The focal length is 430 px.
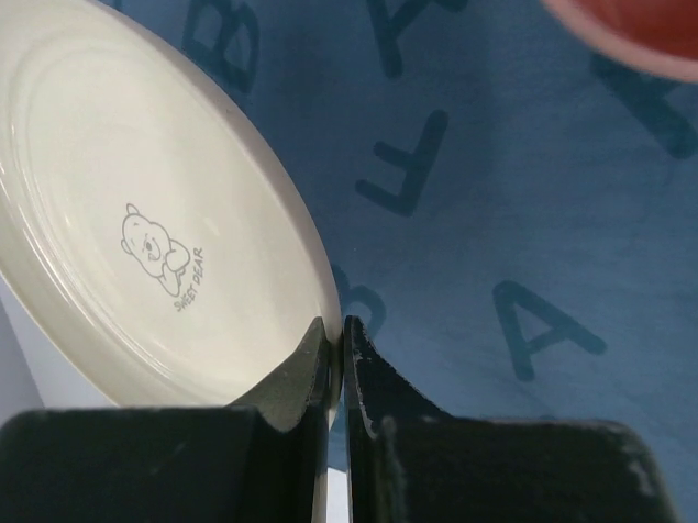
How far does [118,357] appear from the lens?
0.705 ft

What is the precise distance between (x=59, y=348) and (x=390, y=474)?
0.768 feet

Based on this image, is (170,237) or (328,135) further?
(328,135)

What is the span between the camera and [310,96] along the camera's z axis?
0.804 feet

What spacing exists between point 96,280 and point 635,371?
0.870 ft

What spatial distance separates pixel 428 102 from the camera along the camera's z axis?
215mm

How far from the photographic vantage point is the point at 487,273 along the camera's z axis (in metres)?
0.227

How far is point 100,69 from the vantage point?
140 mm

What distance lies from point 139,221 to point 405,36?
151 millimetres

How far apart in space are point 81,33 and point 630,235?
0.223m

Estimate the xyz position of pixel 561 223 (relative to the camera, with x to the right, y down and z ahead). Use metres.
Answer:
(0.100, -0.018, 0.202)

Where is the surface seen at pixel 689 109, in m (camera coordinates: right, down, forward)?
(0.133, -0.059, 0.166)

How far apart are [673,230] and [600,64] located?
76 millimetres

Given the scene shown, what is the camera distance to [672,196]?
6.98 inches

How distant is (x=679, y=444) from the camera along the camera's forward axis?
20.8cm

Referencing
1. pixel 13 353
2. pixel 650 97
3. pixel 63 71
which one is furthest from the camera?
pixel 13 353

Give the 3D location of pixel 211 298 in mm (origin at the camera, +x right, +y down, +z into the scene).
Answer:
(-57, 15, 178)

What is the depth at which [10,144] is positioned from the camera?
18.2cm

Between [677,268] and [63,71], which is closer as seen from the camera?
[63,71]

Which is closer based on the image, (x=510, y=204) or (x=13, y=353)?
(x=510, y=204)

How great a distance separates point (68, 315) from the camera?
213 mm

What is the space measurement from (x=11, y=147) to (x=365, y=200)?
6.60 inches

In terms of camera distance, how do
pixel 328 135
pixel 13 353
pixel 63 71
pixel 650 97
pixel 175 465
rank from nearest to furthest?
pixel 175 465 < pixel 63 71 < pixel 650 97 < pixel 328 135 < pixel 13 353
